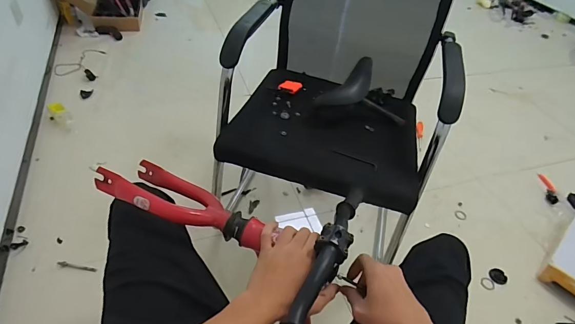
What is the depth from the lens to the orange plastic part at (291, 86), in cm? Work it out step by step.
Edge pixels: (279, 84), (300, 89)
Real span parallel to the image plane ≈ 6.2 cm
Span in the image = √((300 − 279)² + (89 − 84)²) = 22 px
Focal length ≈ 350 px
Distance = focal length × real span ÷ span in the image = 350 × 6.2 ÷ 22 = 98.6 cm
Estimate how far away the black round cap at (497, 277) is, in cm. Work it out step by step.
Edge pixels: (490, 269), (505, 284)
Real span parallel to the image plane ≈ 7.1 cm
Span in the image = √((505 − 490)² + (284 − 269)²) = 21 px
Distance = focal length × real span ÷ span in the image = 350 × 7.1 ÷ 21 = 118.3 cm
